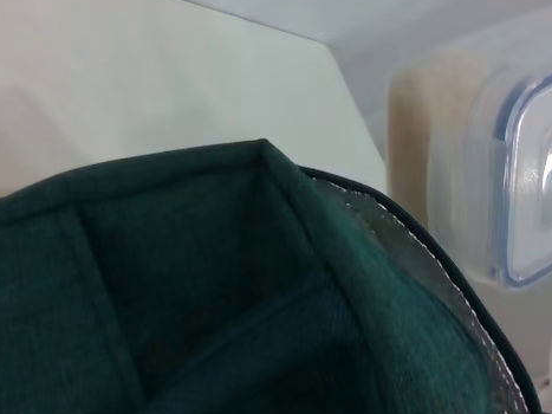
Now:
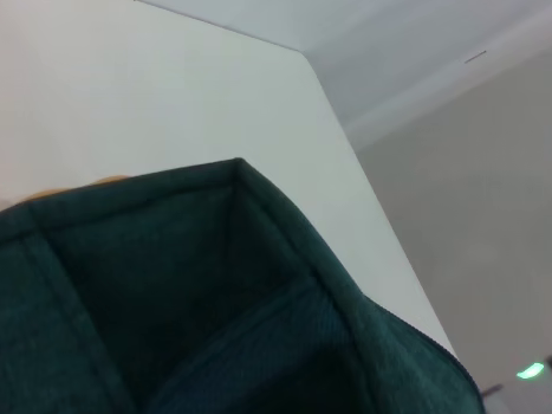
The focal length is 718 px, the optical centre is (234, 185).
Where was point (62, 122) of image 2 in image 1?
[88, 111]
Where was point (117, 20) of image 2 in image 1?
[143, 13]
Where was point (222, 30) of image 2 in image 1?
[246, 22]
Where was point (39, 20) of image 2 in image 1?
[69, 14]
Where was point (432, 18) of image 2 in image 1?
[456, 11]
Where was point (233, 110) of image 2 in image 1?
[254, 100]
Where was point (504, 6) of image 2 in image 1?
out of view
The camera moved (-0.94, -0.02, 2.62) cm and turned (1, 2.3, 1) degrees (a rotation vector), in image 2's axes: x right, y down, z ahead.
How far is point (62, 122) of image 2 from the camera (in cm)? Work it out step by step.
Match in image 1: (88, 111)
Lens distortion: small
Without the rotation = (88, 111) rotated by (-1, -2.3, -1) degrees = (57, 126)
Shift in x = 57 - 62 = -5 px, too small to triangulate
Depth ≈ 46.4 cm
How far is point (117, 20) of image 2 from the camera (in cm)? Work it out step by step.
Match in image 1: (143, 13)
Lens distortion: small
Without the rotation = (143, 13) rotated by (-1, -2.3, -1) degrees = (111, 27)
Shift in y = 27 - 20 = 7 px, too small to triangulate
Depth ≈ 58.3 cm
